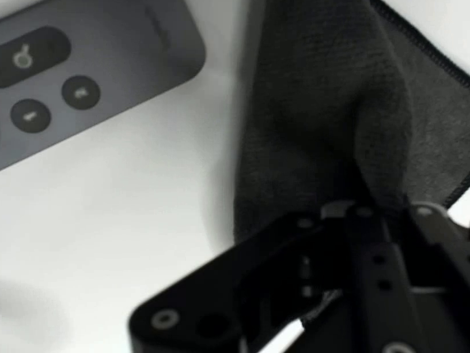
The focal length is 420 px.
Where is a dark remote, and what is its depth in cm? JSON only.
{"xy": [92, 53], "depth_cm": 16.0}
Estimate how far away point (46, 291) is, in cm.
19.5
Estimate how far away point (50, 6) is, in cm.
15.1
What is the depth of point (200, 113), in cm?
18.7
